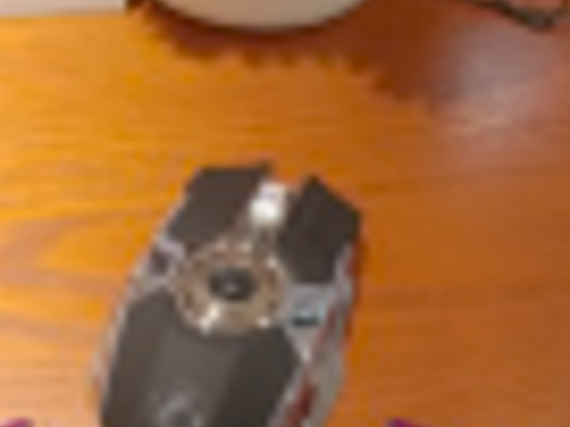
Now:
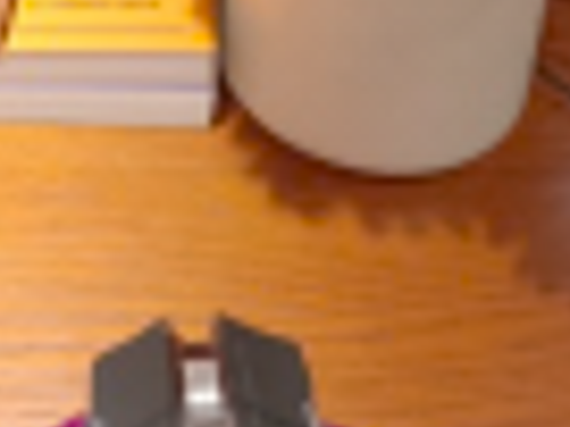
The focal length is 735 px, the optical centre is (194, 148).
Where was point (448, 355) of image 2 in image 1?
[319, 142]
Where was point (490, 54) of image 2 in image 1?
out of view
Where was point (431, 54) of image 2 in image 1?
out of view
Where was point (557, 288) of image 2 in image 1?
[410, 100]
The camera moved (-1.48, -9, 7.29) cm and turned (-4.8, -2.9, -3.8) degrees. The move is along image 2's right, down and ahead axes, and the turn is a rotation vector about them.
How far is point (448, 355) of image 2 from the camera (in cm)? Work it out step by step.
Same point in image 1: (319, 142)
Lens distortion: too large to triangulate
Estimated depth ≈ 21.9 cm
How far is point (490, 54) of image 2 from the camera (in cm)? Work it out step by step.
Same point in image 1: out of view, so can't triangulate
Estimated depth ≈ 22.7 cm
